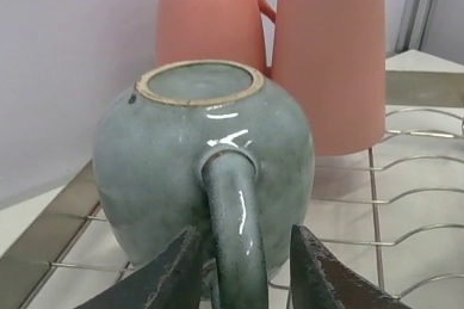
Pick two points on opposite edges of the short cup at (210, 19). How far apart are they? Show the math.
Real size ≈ 6.6 cm
Endpoints: (158, 16), (262, 23)
Size in pixels = √((262 − 158)² + (23 − 16)²) = 104 px
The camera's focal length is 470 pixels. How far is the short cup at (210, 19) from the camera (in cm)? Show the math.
Distance = focal length × real size ÷ size in pixels = 470 × 6.6 ÷ 104 = 29.8 cm
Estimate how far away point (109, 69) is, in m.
0.37
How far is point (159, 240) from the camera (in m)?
0.17
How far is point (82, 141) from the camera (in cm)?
38.6
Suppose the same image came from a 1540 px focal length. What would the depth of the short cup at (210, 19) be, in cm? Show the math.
Distance = focal length × real size ÷ size in pixels = 1540 × 6.6 ÷ 104 = 97.7 cm
